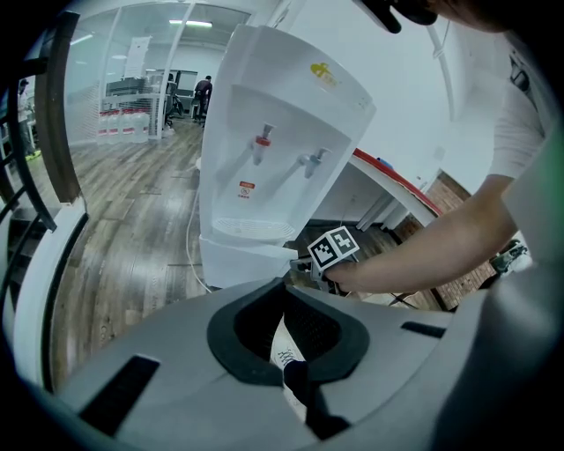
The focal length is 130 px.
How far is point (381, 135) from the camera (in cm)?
74.3
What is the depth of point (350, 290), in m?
0.275
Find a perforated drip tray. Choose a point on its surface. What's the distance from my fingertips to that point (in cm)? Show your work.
Where the fingertips would meet: pixel (291, 283), depth ≈ 11.0 cm
Perforated drip tray: pixel (261, 231), depth ≈ 35.5 cm
Forward = object depth − fingertip depth = 35.5 − 11.0 = 24.5 cm
Right of the fingertips ≈ -6.6 cm
Down from the fingertips ≈ -3.0 cm
Distance = √(forward² + right² + down²) = √(24.5² + (-6.6)² + (-3.0)²) = 25.6 cm
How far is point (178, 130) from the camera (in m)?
2.052
